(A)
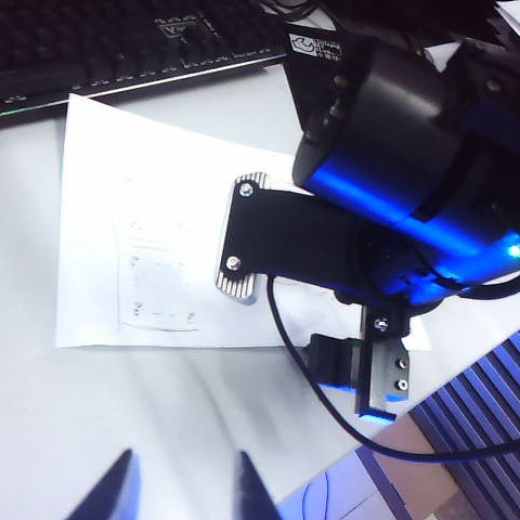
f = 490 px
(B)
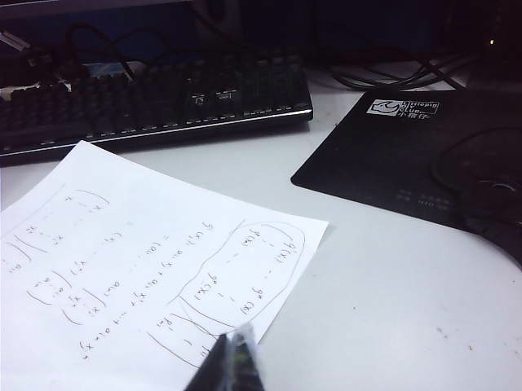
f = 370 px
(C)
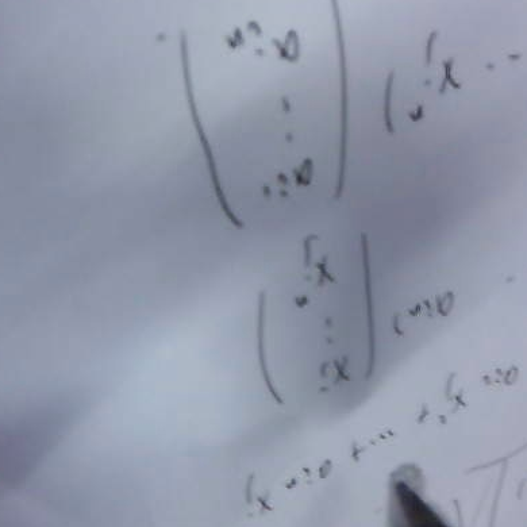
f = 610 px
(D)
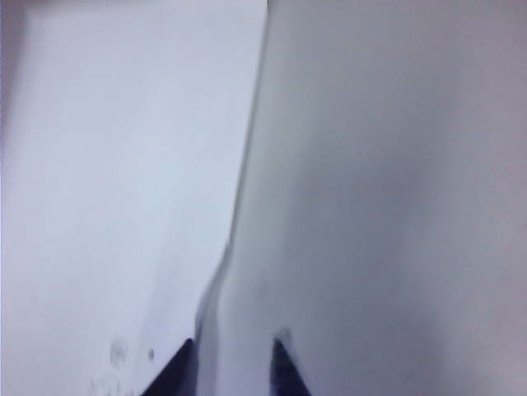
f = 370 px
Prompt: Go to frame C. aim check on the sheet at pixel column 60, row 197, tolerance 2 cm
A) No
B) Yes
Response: A) No

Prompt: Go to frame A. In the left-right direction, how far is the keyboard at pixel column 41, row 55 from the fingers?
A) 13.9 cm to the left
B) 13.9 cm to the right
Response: A) 13.9 cm to the left

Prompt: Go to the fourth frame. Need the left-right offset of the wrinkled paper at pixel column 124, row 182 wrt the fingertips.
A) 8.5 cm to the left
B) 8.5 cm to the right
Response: A) 8.5 cm to the left

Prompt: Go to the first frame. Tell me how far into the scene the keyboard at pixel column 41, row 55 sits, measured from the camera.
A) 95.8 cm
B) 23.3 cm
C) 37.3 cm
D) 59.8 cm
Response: C) 37.3 cm

